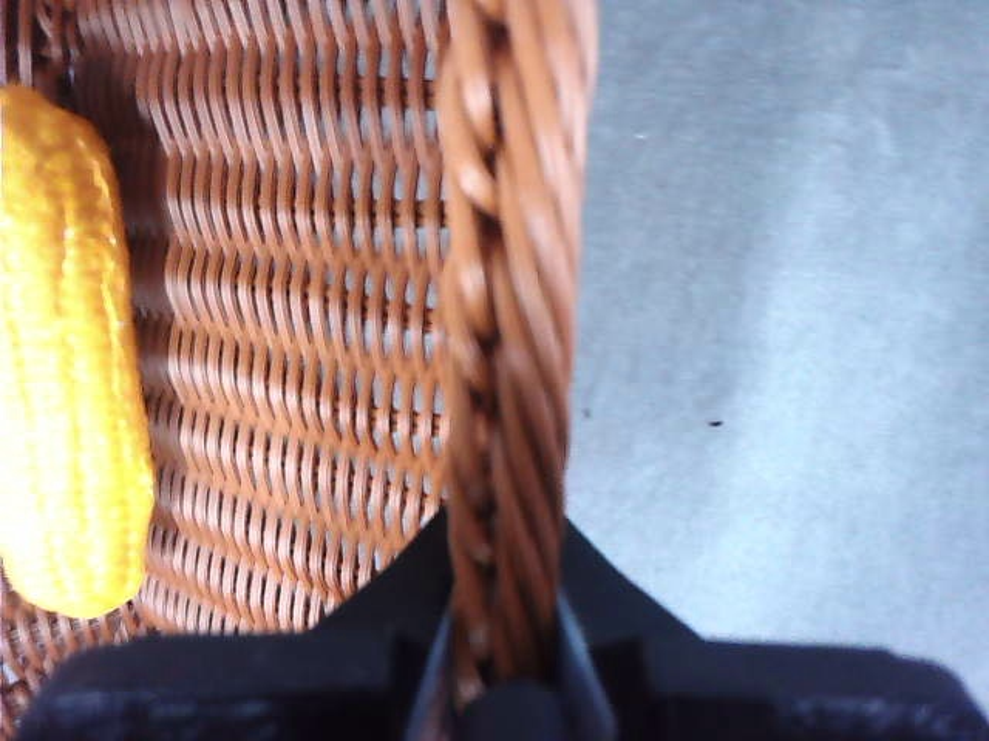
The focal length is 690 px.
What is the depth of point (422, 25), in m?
0.161
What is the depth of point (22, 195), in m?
0.179
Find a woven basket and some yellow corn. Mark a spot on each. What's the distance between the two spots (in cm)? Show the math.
Woven basket: pixel (280, 309), depth ≈ 18.6 cm
Yellow corn: pixel (62, 355), depth ≈ 18.8 cm
Offset in the image plane ≈ 6.0 cm
Depth offset = 18.8 - 18.6 = 0.2 cm
Straight-line distance = √(offset in the image plane² + depth offset²) = √(6.0² + 0.2²) = 6.0 cm
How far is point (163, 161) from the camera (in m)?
0.196
